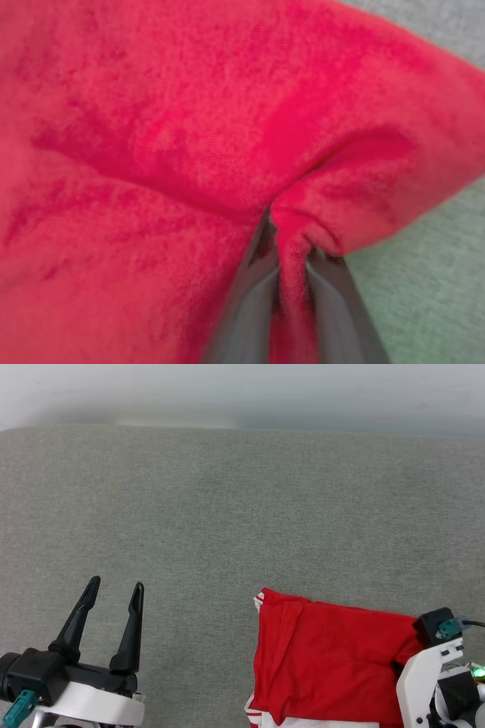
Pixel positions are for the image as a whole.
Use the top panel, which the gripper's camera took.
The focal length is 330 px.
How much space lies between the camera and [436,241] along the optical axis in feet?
0.27

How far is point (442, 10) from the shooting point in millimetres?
88

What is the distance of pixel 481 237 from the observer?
3.17 inches

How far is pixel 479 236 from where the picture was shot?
0.265 ft

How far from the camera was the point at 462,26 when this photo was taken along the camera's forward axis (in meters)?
0.09

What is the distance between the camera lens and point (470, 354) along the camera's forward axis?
80 mm

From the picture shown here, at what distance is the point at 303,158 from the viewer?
0.10 m

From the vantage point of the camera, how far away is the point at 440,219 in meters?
0.08

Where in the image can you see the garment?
(130, 127)
